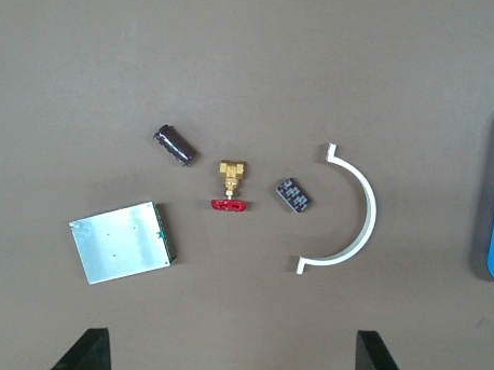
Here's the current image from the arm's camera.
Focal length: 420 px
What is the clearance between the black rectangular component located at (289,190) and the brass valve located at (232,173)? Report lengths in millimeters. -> about 53 millimeters
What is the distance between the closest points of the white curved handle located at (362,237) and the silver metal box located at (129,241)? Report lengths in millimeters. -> about 183 millimeters
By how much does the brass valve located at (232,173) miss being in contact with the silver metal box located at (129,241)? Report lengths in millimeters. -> about 100 millimeters
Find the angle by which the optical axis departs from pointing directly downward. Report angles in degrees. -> about 8 degrees
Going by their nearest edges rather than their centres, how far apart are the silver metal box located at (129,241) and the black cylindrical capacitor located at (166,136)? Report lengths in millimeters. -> about 71 millimeters
